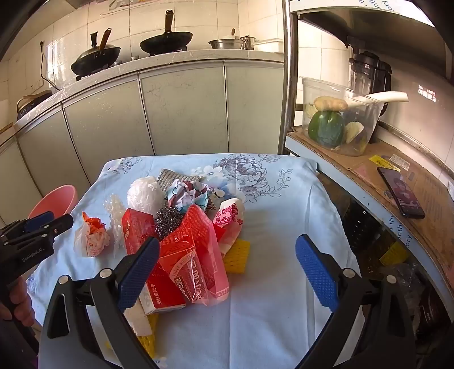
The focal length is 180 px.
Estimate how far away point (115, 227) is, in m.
0.202
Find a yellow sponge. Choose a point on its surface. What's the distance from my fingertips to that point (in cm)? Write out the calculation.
Where the fingertips would meet: at (229, 235), depth ≈ 12.9 cm
Yellow sponge: at (235, 259), depth ≈ 19.0 cm
Ahead = object depth - fingertip depth = 19.0 - 12.9 = 6.1 cm
Right of the fingertips ≈ 0.8 cm
Down from the fingertips ≈ 4.8 cm
Distance = √(ahead² + right² + down²) = √(6.1² + 0.8² + 4.8²) = 7.8 cm
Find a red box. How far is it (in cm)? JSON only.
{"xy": [159, 296], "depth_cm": 13.8}
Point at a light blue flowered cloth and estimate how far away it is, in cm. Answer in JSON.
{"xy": [271, 317], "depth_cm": 14.6}
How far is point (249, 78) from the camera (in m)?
0.768
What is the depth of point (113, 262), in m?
0.197
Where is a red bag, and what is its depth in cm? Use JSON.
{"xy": [189, 255], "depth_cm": 15.9}
